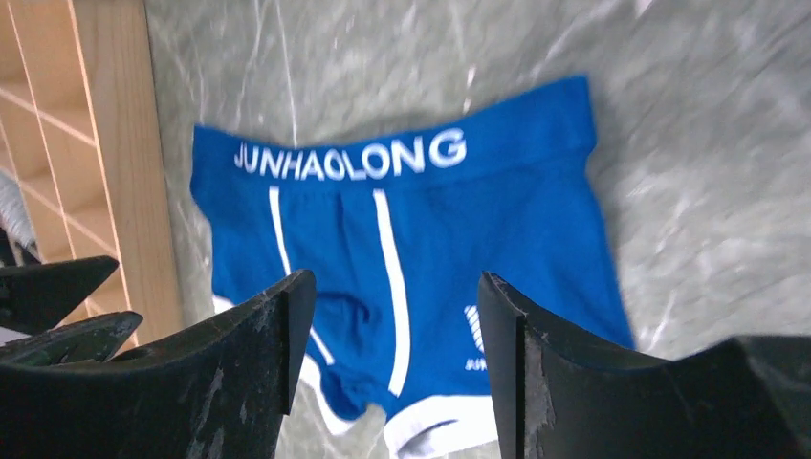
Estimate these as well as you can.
1. which direction in depth does the tray at <114, 142> travel to get to the underwear at <496, 229>: farther from the camera or closer to it?
[a] farther
[b] closer
[b]
2. Based on the image, should the gripper go right or left to steer clear of the underwear at <496, 229>?
[a] left
[b] right
[a]
3. If the camera stays put, does the tray at <114, 142> need to go right or left to end up horizontally centred?
[a] left
[b] right
[b]
